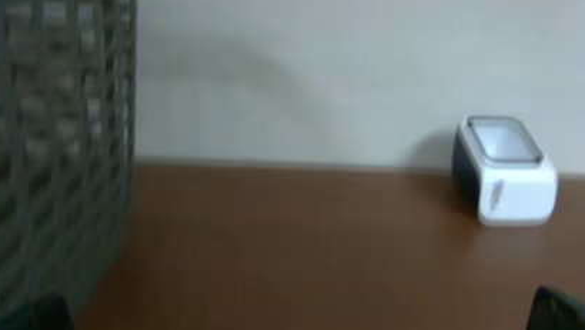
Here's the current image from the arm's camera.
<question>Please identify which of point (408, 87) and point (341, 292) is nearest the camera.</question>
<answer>point (341, 292)</answer>
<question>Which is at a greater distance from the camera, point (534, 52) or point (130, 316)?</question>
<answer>point (534, 52)</answer>
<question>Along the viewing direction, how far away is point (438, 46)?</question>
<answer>~58 cm</answer>
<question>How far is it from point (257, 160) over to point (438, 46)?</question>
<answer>~28 cm</answer>
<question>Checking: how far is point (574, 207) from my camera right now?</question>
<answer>~56 cm</answer>
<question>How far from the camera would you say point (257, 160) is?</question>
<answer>~65 cm</answer>
